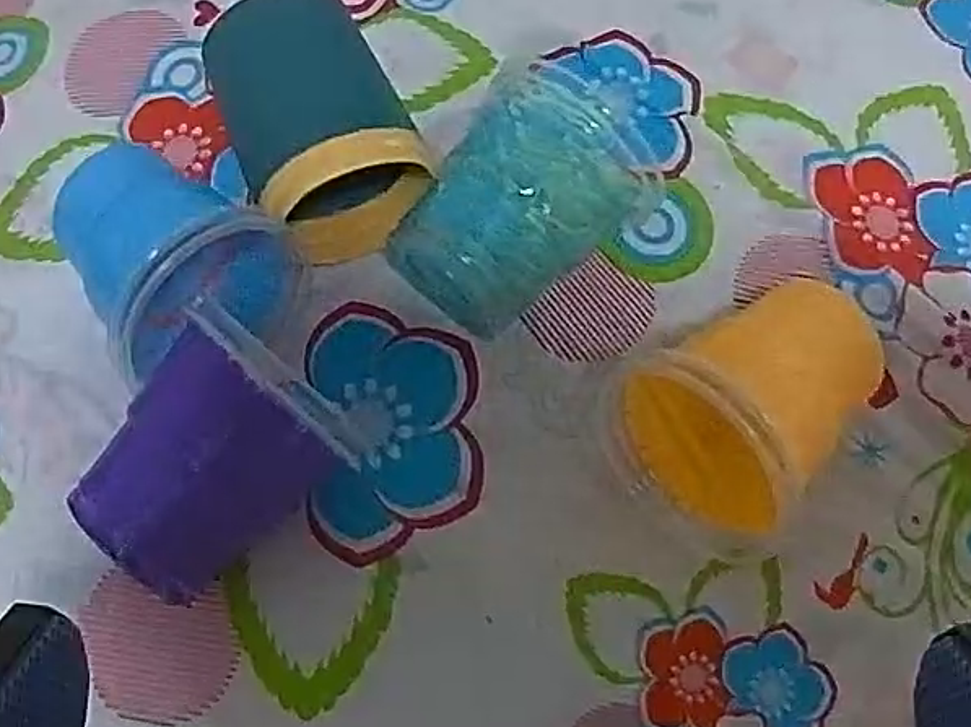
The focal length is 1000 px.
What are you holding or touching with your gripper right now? My gripper isn't holding or touching anything.
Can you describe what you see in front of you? Five colorful cups, in blue, dark green with a yellow rim, glittery teal, purple and yellow-orange, are lying on a white cloth with a floral print.
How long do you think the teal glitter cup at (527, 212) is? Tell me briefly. My estimate is 9.2 cm.
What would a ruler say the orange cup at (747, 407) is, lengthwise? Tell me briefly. Somewhere around 9.4 cm.
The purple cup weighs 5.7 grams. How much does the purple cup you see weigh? The purple cup weighs 5.7 grams.
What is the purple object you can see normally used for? It is normally used for holding drinks or other small contents.
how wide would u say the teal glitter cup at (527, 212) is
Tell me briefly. Approximately 5.9 cm.
